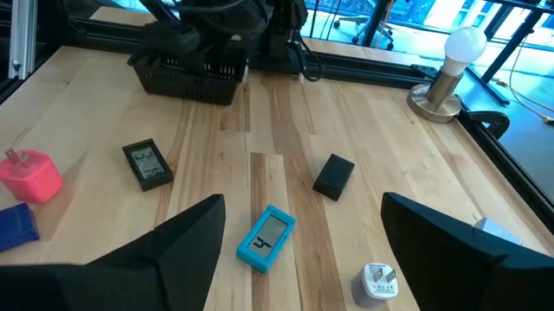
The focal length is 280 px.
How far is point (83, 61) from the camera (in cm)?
44.9
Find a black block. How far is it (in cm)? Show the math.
Pixel: (330, 185)
Endpoints: (321, 170), (345, 182)
Span in the image = √((345 - 321)² + (182 - 170)²) = 27 px
Real span ≈ 3.4 cm
Distance from the camera = focal length × real span / span in the image = 280 × 3.4 / 27 = 35.3 cm
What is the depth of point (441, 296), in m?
0.074
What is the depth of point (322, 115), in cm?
47.3
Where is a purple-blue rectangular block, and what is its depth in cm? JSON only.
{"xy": [18, 225], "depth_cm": 24.2}
